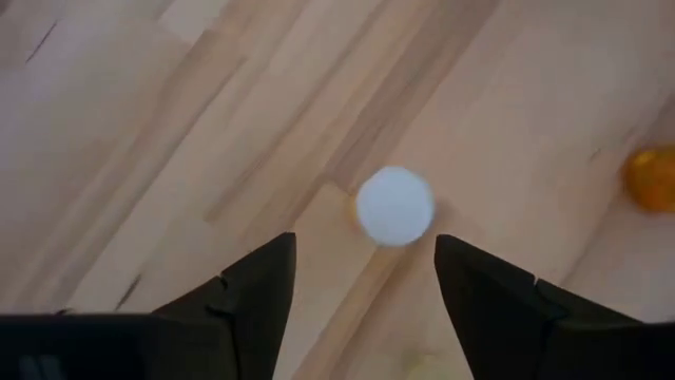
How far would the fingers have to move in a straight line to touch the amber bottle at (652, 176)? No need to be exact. About 16cm.
